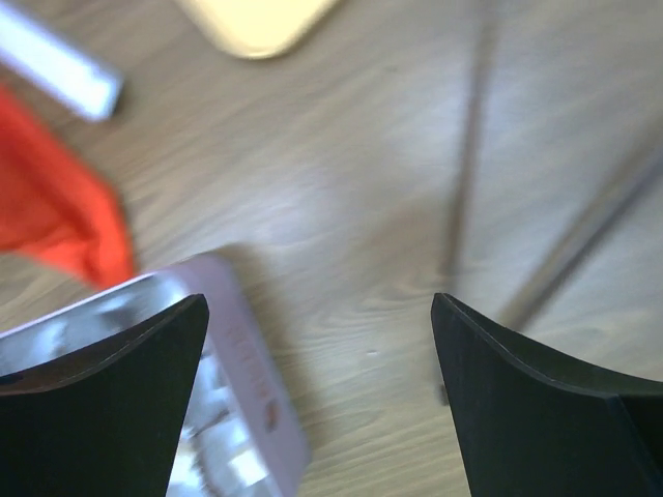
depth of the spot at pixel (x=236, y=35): 261 millimetres
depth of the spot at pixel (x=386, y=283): 269 millimetres
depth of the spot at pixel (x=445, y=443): 278 millimetres
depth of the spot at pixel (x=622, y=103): 226 millimetres
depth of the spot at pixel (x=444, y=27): 238 millimetres
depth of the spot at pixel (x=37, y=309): 331 millimetres
